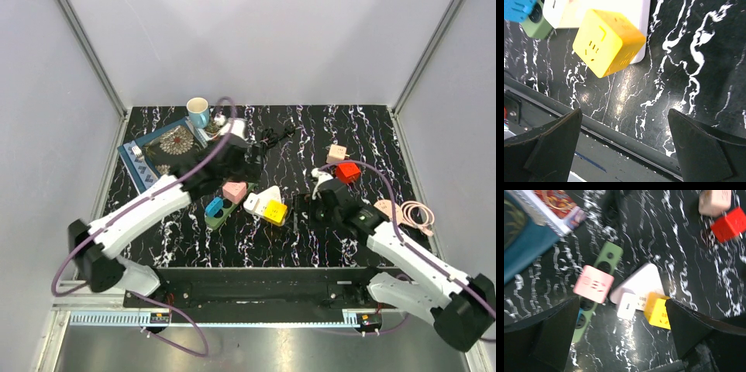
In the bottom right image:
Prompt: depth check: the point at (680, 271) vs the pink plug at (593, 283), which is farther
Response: the point at (680, 271)

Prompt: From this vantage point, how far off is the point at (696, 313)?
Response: 10.4 centimeters

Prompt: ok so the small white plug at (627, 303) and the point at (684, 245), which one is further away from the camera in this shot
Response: the point at (684, 245)

